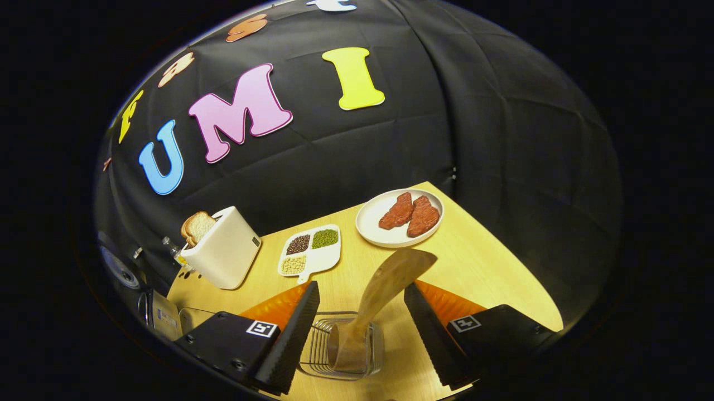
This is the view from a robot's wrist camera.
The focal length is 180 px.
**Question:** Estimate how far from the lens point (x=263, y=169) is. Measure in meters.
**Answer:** 0.531m

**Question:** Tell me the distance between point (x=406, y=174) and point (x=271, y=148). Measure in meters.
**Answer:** 0.493m

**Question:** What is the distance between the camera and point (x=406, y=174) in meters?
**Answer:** 0.657m

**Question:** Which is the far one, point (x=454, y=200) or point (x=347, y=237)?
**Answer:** Point (x=454, y=200)

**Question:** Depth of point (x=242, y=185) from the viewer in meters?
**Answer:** 0.537m

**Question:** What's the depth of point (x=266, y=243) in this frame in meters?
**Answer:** 0.509m

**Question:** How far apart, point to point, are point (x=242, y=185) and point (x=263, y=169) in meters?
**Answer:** 0.106m

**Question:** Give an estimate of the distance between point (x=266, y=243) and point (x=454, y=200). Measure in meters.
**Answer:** 0.801m

